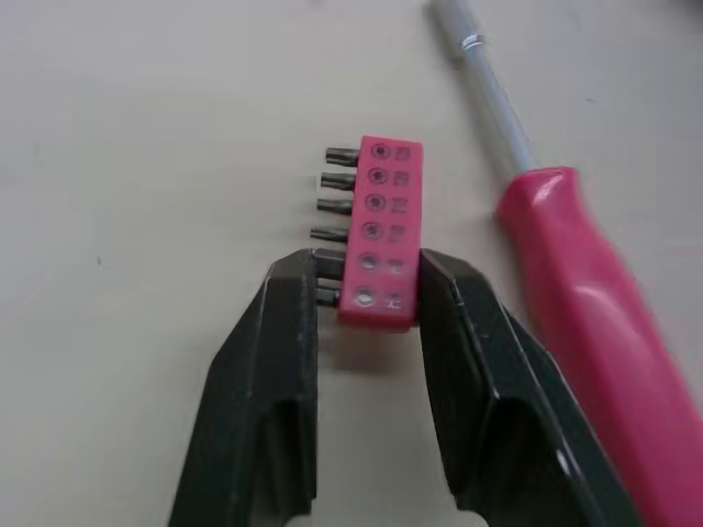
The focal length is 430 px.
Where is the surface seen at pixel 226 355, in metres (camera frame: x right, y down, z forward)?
(-0.019, 0.014, 0.065)

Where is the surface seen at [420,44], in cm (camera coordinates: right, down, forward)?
(2.5, -8.2, 16.0)

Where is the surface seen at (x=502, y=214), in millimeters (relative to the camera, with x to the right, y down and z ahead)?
(41, -13, 118)

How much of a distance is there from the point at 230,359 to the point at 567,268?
0.261 feet

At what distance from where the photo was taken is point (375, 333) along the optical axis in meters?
0.091

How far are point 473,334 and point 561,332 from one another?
0.048 meters

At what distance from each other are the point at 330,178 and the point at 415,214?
26 millimetres

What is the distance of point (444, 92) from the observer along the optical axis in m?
0.146

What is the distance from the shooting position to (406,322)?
0.087 m

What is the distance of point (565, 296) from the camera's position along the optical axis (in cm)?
10.0

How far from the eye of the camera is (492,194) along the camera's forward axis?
121mm

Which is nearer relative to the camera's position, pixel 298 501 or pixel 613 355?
pixel 298 501

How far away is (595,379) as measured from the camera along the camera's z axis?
92 millimetres

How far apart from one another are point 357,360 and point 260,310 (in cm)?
3.4

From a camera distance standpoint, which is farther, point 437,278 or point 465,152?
point 465,152

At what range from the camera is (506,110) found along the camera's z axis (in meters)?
0.138

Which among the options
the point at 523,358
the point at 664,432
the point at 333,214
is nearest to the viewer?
the point at 523,358

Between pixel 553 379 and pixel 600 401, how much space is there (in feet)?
0.139

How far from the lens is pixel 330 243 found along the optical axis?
10.9 cm

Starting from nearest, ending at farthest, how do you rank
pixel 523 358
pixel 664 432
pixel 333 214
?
1. pixel 523 358
2. pixel 664 432
3. pixel 333 214

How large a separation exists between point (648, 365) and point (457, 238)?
0.050m

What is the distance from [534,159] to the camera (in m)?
0.125
